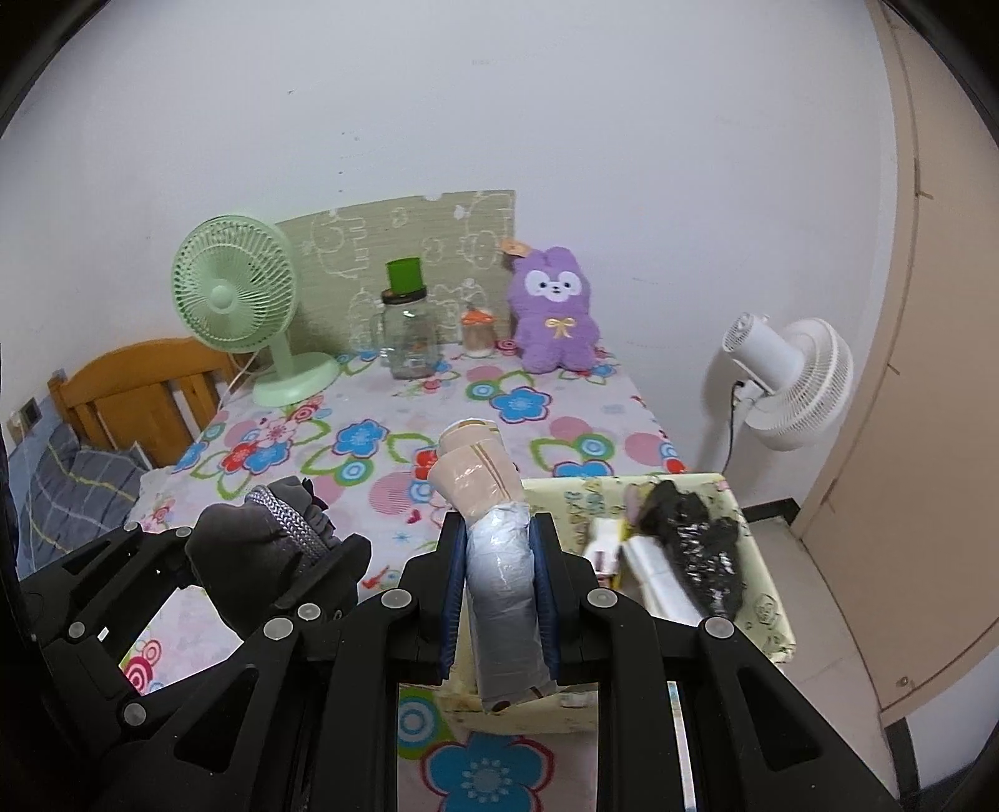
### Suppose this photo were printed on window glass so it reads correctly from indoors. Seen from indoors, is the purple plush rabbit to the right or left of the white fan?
left

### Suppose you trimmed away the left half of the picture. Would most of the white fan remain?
yes

